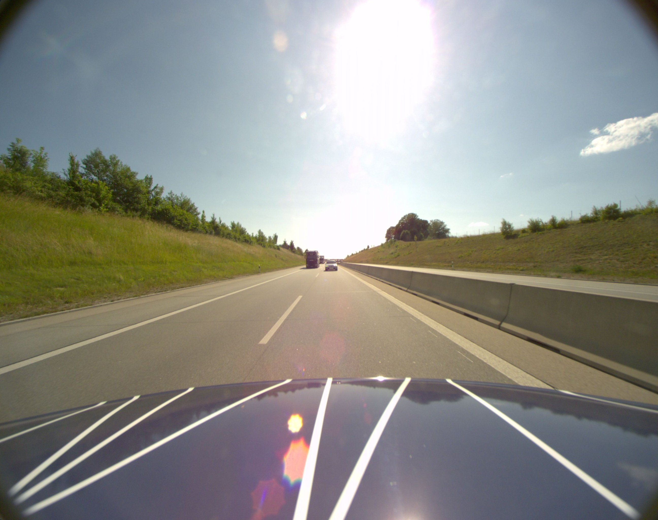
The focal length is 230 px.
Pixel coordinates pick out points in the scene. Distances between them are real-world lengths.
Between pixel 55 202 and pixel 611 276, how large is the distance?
4014 centimetres

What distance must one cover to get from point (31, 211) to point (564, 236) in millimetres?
45633

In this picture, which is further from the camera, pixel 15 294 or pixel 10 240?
pixel 10 240

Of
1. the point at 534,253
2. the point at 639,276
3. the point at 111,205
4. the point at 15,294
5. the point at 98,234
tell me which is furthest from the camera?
the point at 534,253

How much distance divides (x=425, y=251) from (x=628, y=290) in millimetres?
52190

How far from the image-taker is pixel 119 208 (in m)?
24.3

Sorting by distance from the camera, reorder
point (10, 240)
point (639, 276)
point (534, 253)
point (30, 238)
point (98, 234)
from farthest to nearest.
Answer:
point (534, 253) > point (98, 234) > point (639, 276) > point (30, 238) > point (10, 240)

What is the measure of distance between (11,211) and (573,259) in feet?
129

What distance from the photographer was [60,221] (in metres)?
15.1

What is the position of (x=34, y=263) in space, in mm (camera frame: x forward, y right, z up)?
(10361, -13249, -63)

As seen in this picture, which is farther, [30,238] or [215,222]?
[215,222]

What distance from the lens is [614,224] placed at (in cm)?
2291

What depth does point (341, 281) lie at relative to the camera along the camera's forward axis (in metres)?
17.4

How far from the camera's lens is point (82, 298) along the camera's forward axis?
9.81 meters

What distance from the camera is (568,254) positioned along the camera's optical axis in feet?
71.2

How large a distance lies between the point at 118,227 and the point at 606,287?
3332 centimetres

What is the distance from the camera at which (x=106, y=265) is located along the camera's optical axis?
13541 millimetres

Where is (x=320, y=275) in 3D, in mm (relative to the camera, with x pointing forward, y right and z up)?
(25237, -1031, -1384)

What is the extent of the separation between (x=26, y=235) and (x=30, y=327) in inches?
388

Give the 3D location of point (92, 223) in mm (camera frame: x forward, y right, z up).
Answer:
(18075, -18572, 3057)

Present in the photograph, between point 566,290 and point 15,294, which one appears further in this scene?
point 566,290

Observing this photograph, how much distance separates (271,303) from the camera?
30.0 feet

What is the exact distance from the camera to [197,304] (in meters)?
9.52
